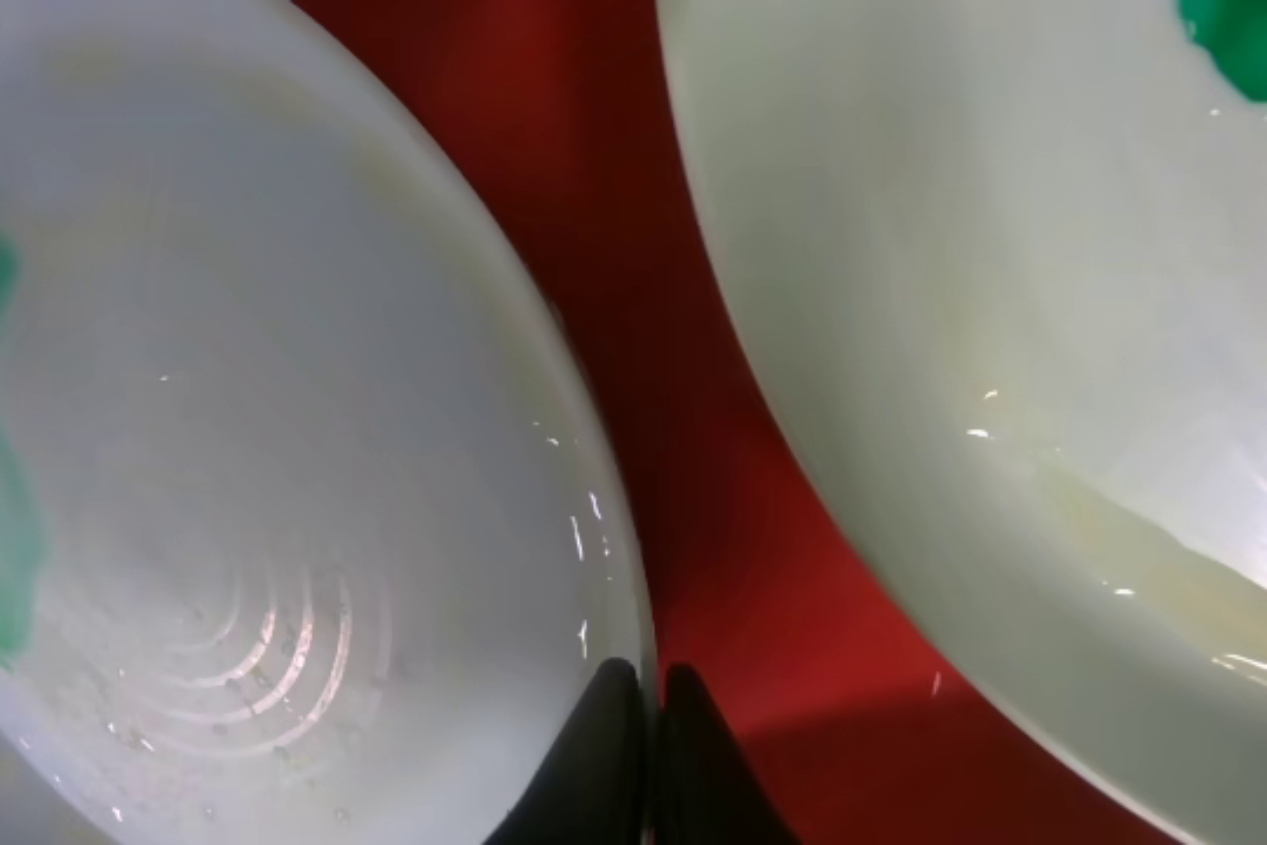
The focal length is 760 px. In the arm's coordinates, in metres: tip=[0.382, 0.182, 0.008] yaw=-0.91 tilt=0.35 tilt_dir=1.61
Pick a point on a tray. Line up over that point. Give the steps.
Tray: at (723, 517)
Where the gripper would land: (674, 642)
Error right in the picture: about 0.007 m
Error up in the picture: about 0.019 m
Picture right, in the arm's axes = (cos(yaw), sin(yaw)) = (cos(-0.91), sin(-0.91)) = (0.614, -0.790)
Picture up, in the arm's axes = (-sin(yaw), cos(yaw)) = (0.790, 0.614)
Move = error right * picture right + error up * picture up = 0.007 * (0.614, -0.790) + 0.019 * (0.790, 0.614) = (0.019, 0.006) m
Target = tip + move = (0.382, 0.182) + (0.019, 0.006) = (0.401, 0.188) m
Length of the move = sqrt(0.019^2 + 0.006^2) = 0.01992 m
Lined up to begin with (within 0.02 m)? 0.01992 < 0.02, so yes
